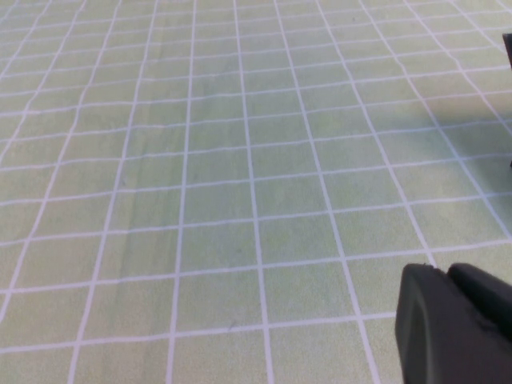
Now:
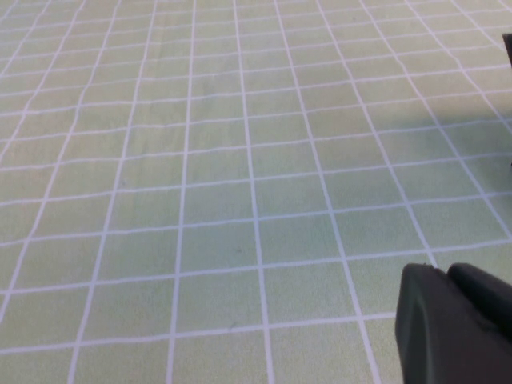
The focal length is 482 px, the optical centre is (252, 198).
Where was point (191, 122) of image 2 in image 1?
[191, 122]
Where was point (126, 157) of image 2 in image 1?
[127, 157]
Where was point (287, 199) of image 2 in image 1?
[287, 199]
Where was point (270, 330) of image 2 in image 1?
[270, 329]
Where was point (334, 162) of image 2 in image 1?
[333, 162]
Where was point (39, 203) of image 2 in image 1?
[40, 203]
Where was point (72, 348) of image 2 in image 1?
[72, 347]
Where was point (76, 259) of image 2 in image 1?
[76, 259]
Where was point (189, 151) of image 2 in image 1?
[189, 152]
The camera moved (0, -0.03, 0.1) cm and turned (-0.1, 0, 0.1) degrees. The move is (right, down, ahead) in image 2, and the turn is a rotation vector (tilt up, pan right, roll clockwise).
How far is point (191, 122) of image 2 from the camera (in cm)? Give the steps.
In image 1: (191, 122)
Lens distortion: small
Without the rotation = (191, 122) rotated by (0.1, 0, -0.1) degrees = (191, 121)
Shift in y = 121 - 122 = -1 px, too small to triangulate
Depth ≈ 41.0 cm
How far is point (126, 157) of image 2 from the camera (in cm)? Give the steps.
In image 1: (127, 157)
Lens distortion: small
Without the rotation = (127, 157) rotated by (0.1, 0, -0.1) degrees = (127, 156)
Shift in x = 127 - 126 = 1 px, too small to triangulate
Depth ≈ 37.8 cm
